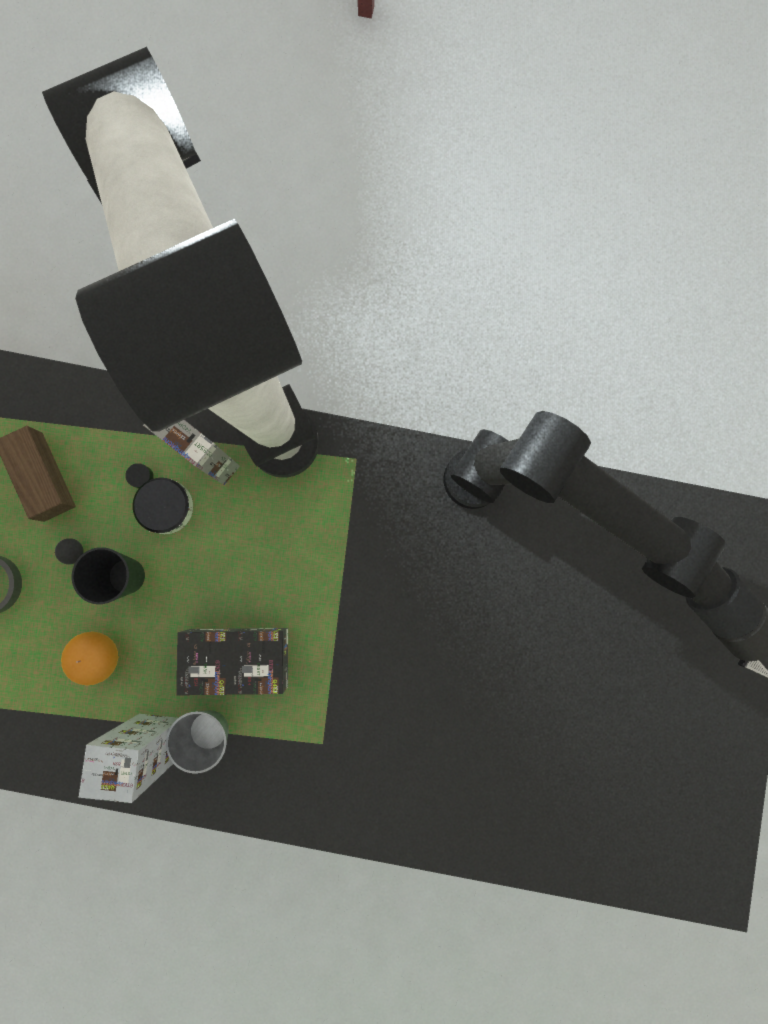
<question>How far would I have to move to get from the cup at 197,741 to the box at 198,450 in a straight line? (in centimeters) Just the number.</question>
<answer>45.0</answer>
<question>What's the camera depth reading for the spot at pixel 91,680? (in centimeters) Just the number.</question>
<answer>98.7</answer>
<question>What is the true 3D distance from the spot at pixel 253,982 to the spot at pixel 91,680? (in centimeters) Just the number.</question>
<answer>123.7</answer>
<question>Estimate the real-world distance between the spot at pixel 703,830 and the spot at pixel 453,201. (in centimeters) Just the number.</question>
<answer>169.0</answer>
